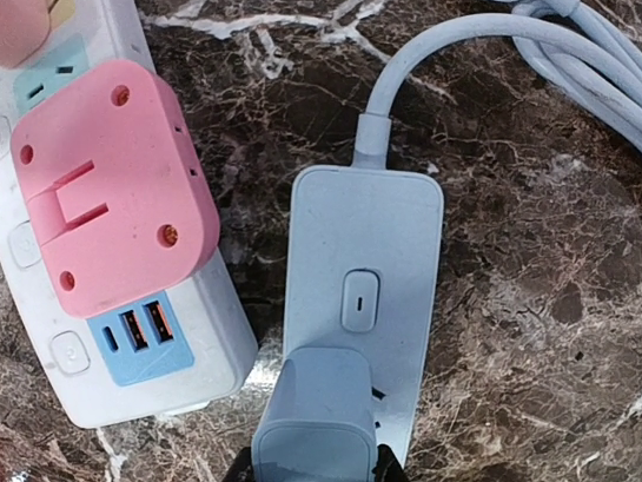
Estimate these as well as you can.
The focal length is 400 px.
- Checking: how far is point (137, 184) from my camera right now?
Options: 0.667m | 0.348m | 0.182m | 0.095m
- 0.095m
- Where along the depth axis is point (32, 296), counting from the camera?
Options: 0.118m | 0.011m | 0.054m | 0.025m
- 0.118m
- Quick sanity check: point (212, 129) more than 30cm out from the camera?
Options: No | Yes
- No
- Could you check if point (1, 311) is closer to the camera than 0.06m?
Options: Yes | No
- No
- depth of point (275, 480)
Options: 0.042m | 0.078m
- 0.078m
